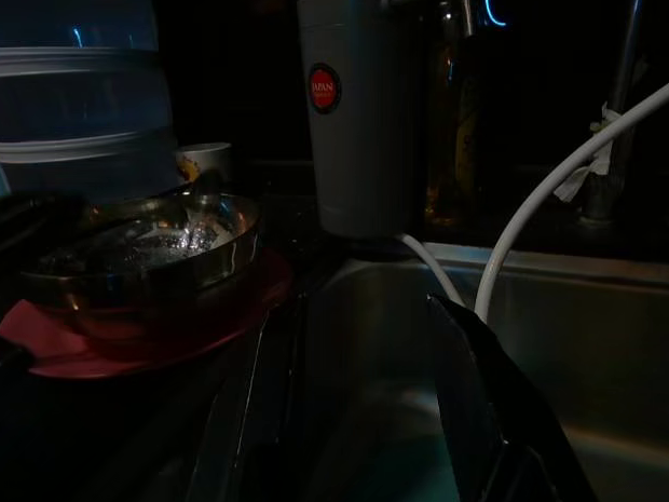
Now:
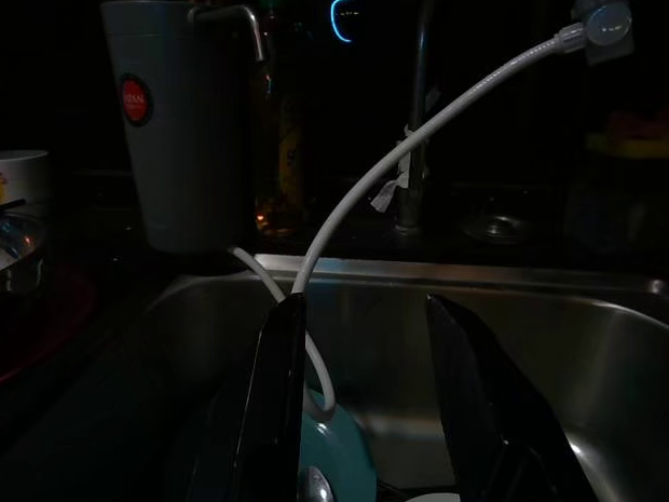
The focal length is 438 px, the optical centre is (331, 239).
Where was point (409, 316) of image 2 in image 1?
[598, 318]
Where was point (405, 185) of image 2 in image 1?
[603, 171]
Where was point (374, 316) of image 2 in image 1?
[555, 315]
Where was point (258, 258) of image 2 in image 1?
[427, 246]
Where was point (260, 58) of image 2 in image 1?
[469, 33]
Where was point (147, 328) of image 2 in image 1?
[324, 307]
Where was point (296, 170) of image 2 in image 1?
[471, 156]
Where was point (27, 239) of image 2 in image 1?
[241, 216]
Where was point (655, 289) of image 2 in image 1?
out of view
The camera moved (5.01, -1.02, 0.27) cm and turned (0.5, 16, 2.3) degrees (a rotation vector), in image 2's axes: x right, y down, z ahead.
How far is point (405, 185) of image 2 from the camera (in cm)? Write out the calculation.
Same point in image 1: (603, 171)
Lens distortion: small
With the camera's turn undone = (603, 171) rotated by (-0.5, -16, -2.3) degrees = (453, 175)
Parallax in x = 453 - 405 = 48 px
Pixels from centre = 453 - 331 = 122 px
Depth = (focal length × move right - pixels from centre × move ahead) / parallax = (438 × 5.01 - 122 × 0.27) / 48 = (2194.38 - 32.94) / 48 = 2161.44 / 48 = 45.0 cm
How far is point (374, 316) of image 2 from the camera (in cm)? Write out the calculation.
Same point in image 1: (555, 315)
Lens distortion: small
With the camera's turn undone = (555, 315) rotated by (-0.5, -16, -2.3) degrees = (420, 306)
Parallax in x = 420 - 374 = 46 px
Pixels from centre = 420 - 331 = 89 px
Depth = (focal length × move right - pixels from centre × move ahead) / parallax = (438 × 5.01 - 89 × 0.27) / 46 = (2194.38 - 24.03) / 46 = 2170.35 / 46 = 47.2 cm
